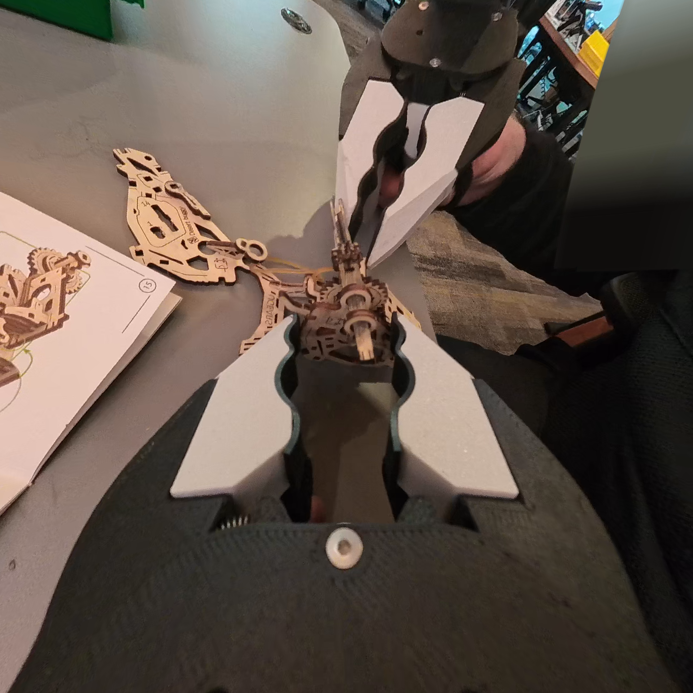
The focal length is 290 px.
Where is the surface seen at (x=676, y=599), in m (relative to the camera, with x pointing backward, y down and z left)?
(-0.129, 0.112, -0.146)

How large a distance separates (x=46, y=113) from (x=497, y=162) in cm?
27.0

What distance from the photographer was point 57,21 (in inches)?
6.88

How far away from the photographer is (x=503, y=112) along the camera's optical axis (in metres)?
0.148

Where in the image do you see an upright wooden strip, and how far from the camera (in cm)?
(341, 225), 14.6 cm

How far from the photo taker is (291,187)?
0.714 feet

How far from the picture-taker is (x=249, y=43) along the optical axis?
0.266 m

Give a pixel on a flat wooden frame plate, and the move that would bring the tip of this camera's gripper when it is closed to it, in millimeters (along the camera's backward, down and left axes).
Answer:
[169, 225], offset (-9, -51, 98)

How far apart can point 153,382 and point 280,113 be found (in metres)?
0.246

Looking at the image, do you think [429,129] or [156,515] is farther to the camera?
[429,129]

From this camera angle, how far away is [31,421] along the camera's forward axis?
10.0 centimetres

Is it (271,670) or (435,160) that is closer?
(271,670)

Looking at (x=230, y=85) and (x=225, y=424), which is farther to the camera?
(x=230, y=85)

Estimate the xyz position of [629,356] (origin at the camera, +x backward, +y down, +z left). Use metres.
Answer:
(-0.196, 0.006, -0.191)

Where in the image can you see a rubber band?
(289, 269)

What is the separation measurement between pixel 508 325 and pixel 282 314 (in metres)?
1.712

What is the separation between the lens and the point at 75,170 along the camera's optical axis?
0.488 ft

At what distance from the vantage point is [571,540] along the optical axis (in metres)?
0.054

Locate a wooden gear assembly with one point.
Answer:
(337,330)

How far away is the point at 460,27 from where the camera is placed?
156mm

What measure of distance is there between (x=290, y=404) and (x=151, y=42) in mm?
295
